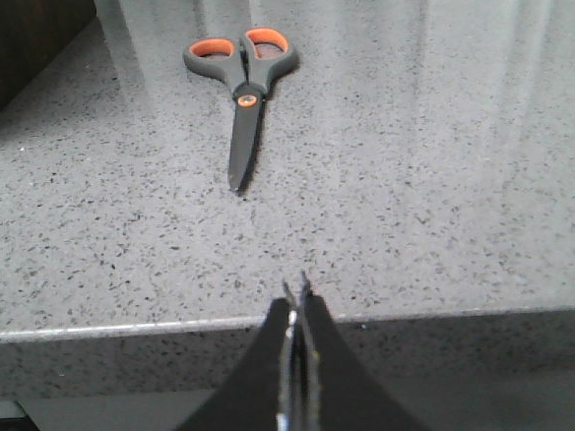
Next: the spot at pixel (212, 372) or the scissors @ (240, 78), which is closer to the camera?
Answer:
spot at pixel (212, 372)
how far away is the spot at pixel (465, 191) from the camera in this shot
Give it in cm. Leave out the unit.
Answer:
21.7
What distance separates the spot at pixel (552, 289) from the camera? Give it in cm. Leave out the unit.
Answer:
17.0
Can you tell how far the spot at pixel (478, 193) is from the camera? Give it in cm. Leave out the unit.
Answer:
21.5
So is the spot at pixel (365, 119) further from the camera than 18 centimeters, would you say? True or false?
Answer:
true
